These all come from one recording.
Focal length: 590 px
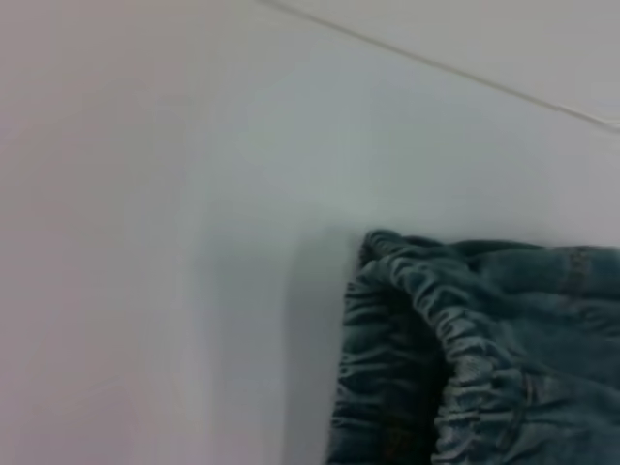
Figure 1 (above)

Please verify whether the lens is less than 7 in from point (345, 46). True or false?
False
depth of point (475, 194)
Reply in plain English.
The distance between the lens and point (475, 194) is 11.9 in.
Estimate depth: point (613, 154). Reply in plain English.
The z-distance from the camera to point (613, 154) is 13.9 in.
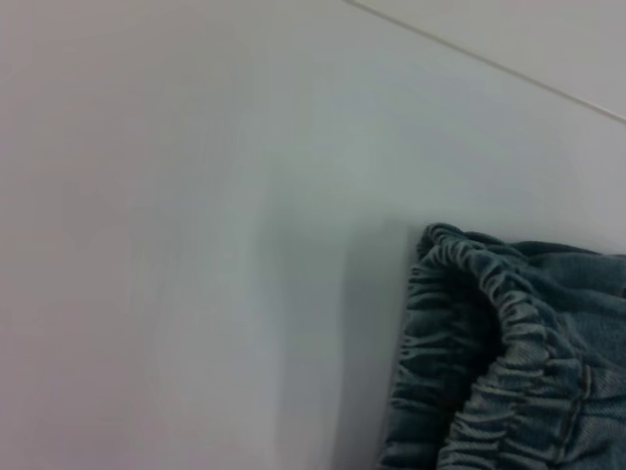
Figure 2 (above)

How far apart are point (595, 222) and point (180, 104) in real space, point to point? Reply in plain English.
Between point (595, 222) and point (180, 104), the distance is 8.6 in.
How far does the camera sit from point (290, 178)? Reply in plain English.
Point (290, 178) has a depth from the camera of 10.3 in.
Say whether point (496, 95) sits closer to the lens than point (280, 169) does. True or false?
False
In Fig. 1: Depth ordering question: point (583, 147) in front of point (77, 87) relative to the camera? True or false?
False
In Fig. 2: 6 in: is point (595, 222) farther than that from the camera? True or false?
True
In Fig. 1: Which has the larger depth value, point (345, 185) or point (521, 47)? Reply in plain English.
Seen from the camera, of point (345, 185) and point (521, 47) the further one is point (521, 47).
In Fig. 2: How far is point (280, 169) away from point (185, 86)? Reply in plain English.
The 3D distance between point (280, 169) and point (185, 86) comes to 2.2 in.
